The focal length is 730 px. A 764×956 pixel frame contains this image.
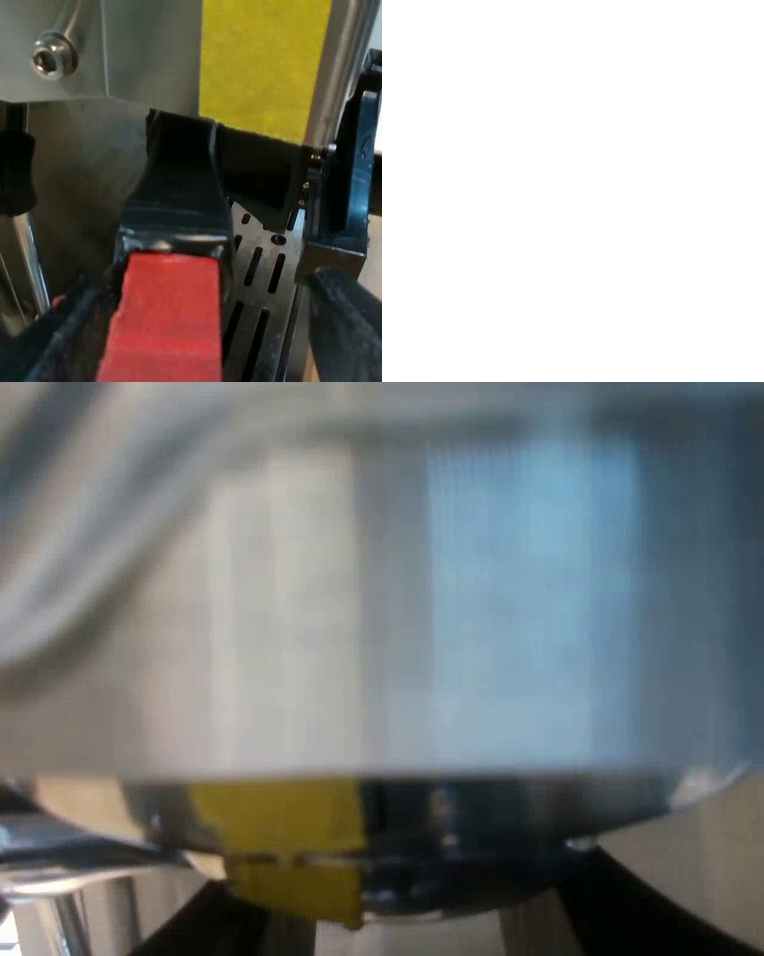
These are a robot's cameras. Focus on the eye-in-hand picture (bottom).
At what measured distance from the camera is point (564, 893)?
79 millimetres

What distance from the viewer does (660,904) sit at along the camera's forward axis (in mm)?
73

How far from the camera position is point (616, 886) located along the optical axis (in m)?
0.078
